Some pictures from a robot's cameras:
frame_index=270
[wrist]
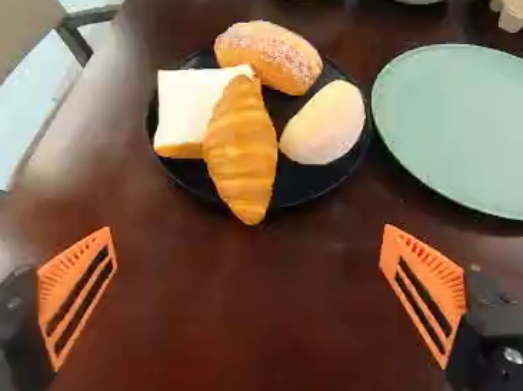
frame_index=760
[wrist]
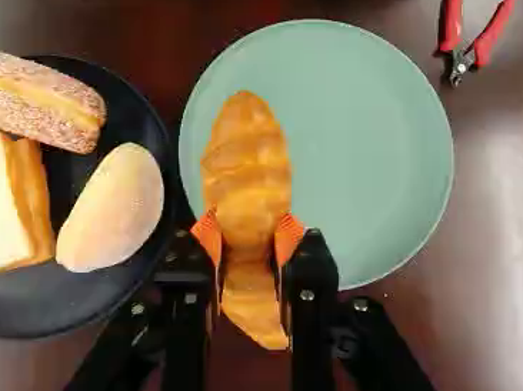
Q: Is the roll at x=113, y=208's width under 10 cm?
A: Yep.
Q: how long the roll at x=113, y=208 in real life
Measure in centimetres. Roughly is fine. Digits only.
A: 11
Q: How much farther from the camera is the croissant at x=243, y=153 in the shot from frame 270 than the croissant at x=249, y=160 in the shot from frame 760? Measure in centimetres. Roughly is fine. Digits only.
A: 13
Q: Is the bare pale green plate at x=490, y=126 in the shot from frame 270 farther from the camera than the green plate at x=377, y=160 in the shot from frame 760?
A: Yep.
